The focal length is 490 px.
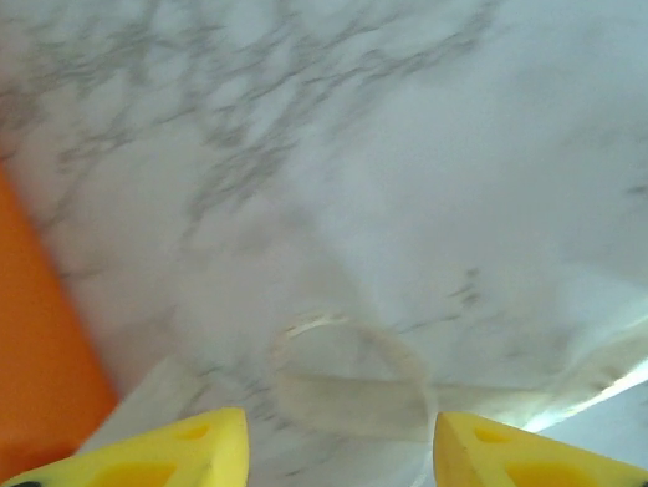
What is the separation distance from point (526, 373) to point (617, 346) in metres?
0.034

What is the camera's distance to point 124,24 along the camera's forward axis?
0.248 metres

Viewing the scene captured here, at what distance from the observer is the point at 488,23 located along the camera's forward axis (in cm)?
18.5

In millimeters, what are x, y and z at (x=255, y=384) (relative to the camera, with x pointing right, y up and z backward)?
(-33, -68, -238)

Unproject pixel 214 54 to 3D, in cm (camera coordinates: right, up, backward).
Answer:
(-5.1, 8.9, -23.1)

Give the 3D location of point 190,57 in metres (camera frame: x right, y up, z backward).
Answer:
(-0.064, 0.089, -0.236)

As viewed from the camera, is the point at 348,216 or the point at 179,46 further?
the point at 179,46

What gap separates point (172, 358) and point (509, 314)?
0.551ft

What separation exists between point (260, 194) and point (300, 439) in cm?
11.6

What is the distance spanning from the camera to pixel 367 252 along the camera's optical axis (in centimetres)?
21.1

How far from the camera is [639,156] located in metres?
0.170

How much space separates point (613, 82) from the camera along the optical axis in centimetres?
17.1

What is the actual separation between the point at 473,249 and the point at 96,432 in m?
0.193

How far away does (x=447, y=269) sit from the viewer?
0.199 m

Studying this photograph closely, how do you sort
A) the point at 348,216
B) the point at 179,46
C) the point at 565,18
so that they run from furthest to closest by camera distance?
the point at 179,46
the point at 348,216
the point at 565,18

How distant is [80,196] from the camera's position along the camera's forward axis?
0.269m

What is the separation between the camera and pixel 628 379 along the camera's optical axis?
0.177 m

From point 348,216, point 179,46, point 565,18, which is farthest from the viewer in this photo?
point 179,46

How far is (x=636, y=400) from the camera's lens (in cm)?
17.7

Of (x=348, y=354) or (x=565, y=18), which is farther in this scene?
(x=348, y=354)

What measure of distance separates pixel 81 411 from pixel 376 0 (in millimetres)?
233

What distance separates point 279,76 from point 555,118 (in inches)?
4.60

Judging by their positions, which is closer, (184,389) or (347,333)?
(347,333)
